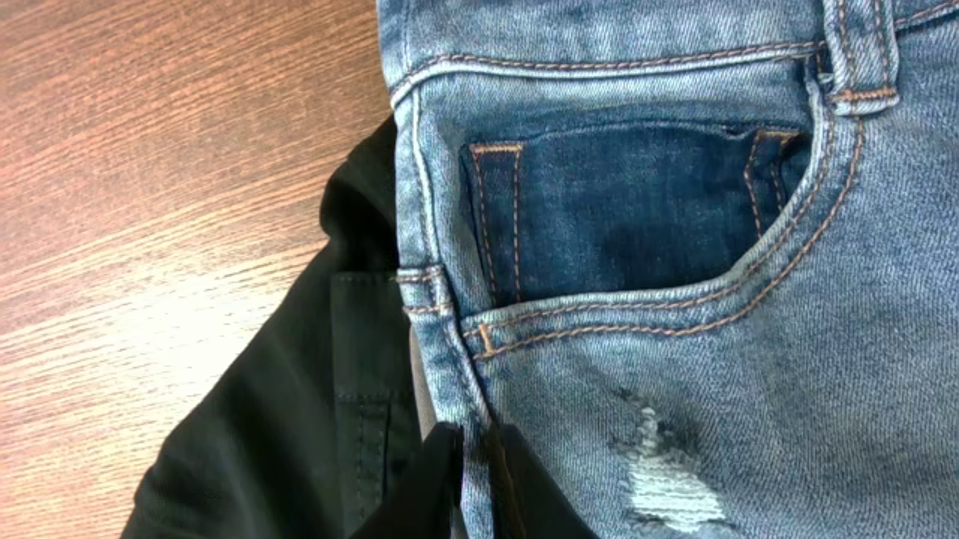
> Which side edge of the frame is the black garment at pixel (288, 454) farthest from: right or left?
Right.
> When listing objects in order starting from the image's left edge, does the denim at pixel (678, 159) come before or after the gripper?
After.
